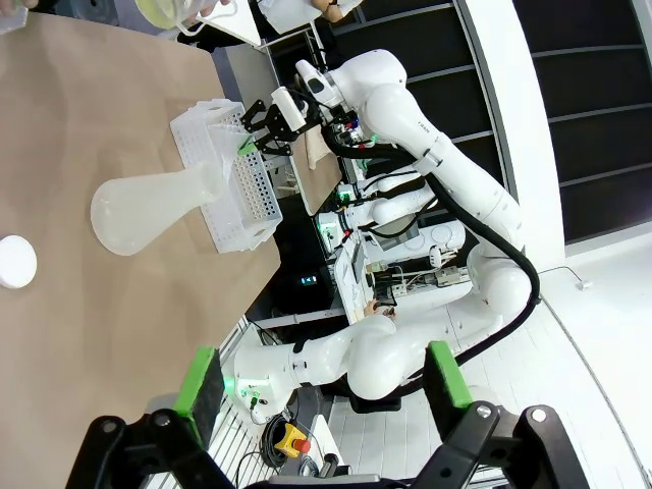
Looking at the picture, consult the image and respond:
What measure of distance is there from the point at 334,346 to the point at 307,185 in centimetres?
116.1

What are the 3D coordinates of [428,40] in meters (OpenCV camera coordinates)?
(1.295, -2.649, 3.990)

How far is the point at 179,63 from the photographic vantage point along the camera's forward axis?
670 millimetres

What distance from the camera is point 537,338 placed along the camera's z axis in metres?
3.210

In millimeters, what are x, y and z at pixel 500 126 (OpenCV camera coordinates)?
(2191, -1552, 4074)

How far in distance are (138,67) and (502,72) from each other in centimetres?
452.3

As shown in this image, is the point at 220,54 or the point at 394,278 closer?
the point at 220,54

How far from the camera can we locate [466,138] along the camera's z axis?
432.6cm

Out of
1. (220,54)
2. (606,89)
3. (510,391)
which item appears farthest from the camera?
(606,89)

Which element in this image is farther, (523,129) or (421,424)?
(523,129)

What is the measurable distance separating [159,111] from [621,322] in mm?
4121

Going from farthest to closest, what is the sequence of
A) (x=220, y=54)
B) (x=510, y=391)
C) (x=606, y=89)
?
(x=606, y=89) → (x=220, y=54) → (x=510, y=391)

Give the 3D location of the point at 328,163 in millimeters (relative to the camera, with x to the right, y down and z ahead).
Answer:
(21, -581, 2403)

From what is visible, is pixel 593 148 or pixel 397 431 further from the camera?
pixel 593 148

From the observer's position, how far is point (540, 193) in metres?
4.178

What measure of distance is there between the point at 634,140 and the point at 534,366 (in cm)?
363.8

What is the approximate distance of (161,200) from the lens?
391mm

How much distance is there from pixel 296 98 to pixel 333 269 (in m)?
1.389

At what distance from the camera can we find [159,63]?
0.599m

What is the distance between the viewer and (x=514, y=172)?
13.693 feet

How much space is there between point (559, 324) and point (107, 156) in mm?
4001

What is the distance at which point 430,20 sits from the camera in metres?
3.889

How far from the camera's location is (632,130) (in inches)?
143.59
